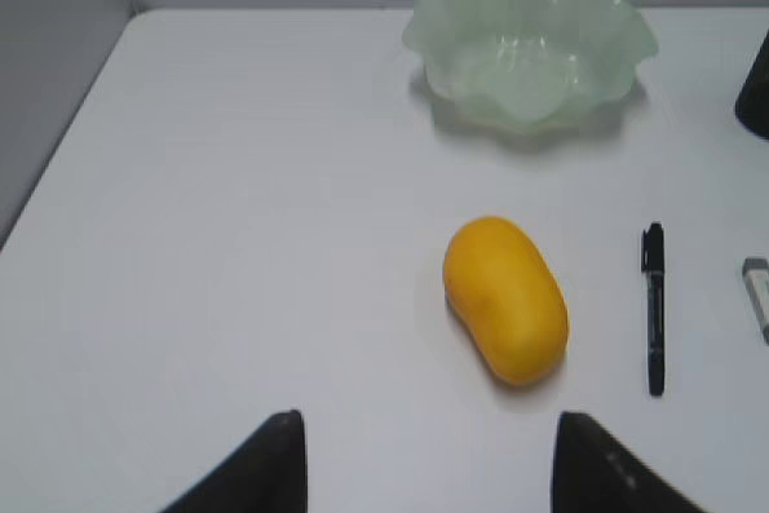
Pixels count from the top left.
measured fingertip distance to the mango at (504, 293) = 10.0 in
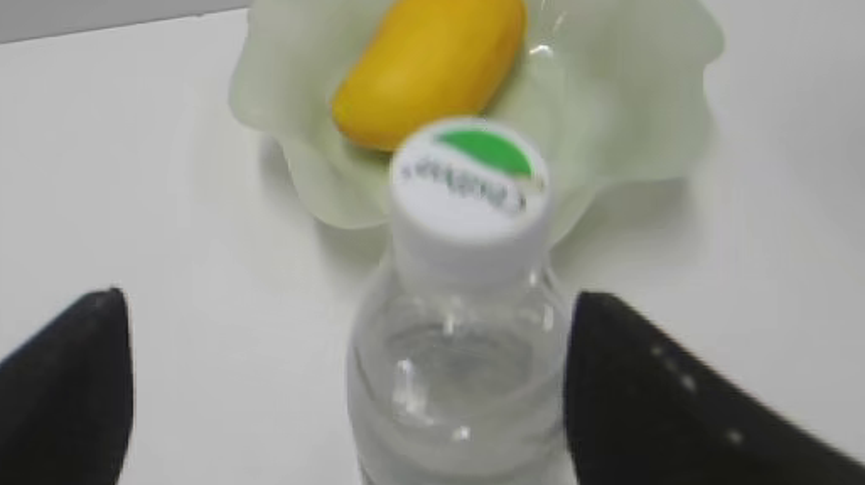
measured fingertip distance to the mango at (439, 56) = 10.1 in
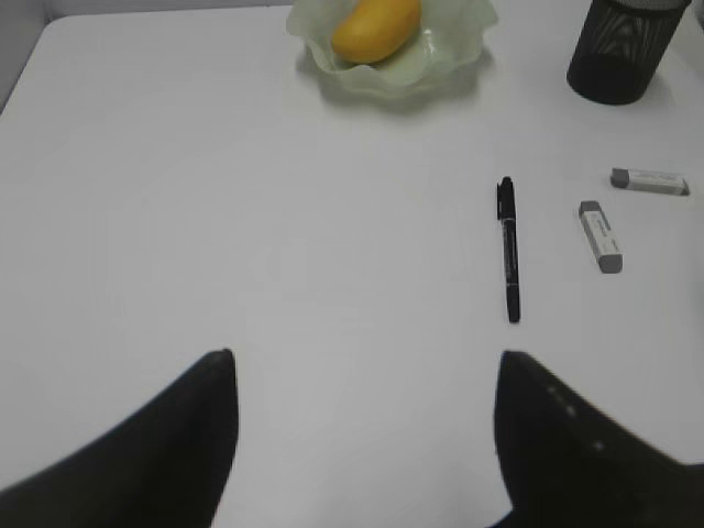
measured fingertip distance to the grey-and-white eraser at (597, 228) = 14.6 in
